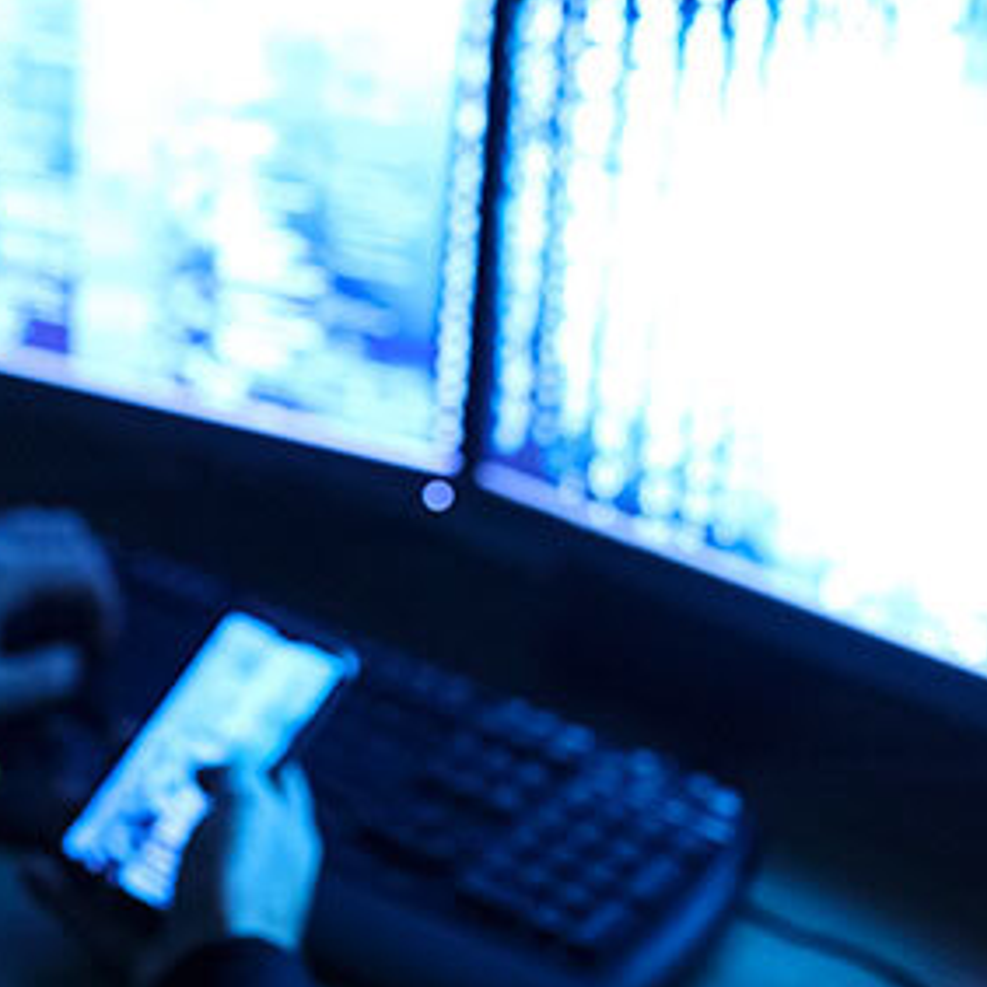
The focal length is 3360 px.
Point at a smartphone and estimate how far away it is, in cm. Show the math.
Position in the image: (190, 736)
Edges: (92, 876), (299, 642)
Size in pixels = √((299 - 92)² + (876 - 642)²) = 312 px
Real size ≈ 13.8 cm
Distance from the camera = focal length · real size / size in pixels = 3360 · 13.8 / 312 = 148.6 cm
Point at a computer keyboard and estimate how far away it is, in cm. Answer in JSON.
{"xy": [414, 824], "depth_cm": 143.1}
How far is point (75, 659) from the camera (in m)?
1.560
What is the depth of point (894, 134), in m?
1.362
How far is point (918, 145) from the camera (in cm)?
135.4
